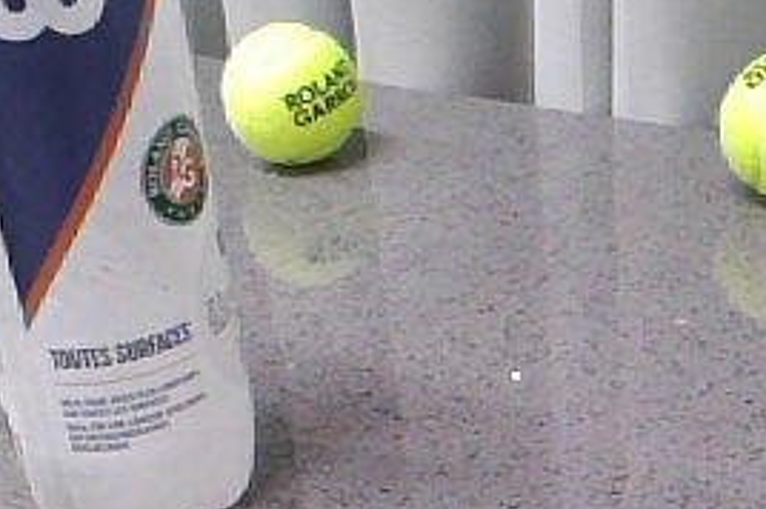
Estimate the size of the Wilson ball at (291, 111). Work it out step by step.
True size ≈ 6.7 cm
Opposite edges: (291, 24), (291, 164)
Apparent size = 164 - 24 = 140 px
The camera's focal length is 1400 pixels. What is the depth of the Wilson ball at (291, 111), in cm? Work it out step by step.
Distance = focal length * true size / apparent size = 1400 * 6.7 / 140 = 67.0 cm
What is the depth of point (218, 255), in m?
0.410
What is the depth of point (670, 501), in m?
0.440
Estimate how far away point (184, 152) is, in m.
0.380
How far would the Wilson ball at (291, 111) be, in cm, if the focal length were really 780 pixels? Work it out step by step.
Distance = focal length * true size / apparent size = 780 * 6.7 / 140 = 37.3 cm
